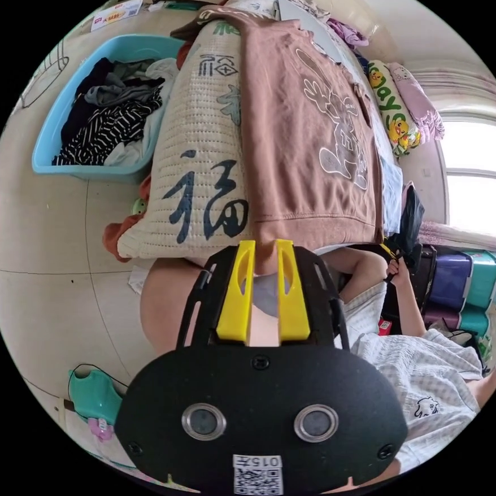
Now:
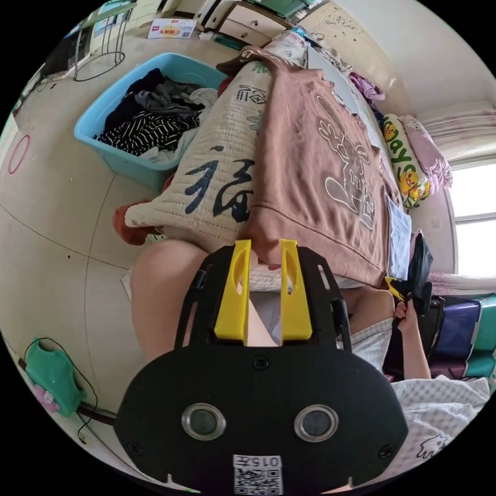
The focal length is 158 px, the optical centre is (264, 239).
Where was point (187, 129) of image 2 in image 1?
[150, 112]
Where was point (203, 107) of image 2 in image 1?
[163, 80]
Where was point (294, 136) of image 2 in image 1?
[279, 107]
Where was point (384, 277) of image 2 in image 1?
[378, 231]
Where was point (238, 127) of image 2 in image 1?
[207, 116]
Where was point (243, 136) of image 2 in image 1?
[216, 128]
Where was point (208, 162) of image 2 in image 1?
[183, 176]
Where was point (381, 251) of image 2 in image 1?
[374, 208]
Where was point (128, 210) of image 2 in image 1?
[119, 244]
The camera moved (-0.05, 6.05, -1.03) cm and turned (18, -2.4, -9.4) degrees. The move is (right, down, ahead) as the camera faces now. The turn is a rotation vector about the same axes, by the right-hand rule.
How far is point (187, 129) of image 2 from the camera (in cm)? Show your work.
Same point in image 1: (150, 112)
Lens distortion: too large to triangulate
Estimated depth ~ 36.7 cm
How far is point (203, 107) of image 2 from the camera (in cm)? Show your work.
Same point in image 1: (163, 80)
Lens distortion: too large to triangulate
Estimated depth ~ 43.1 cm
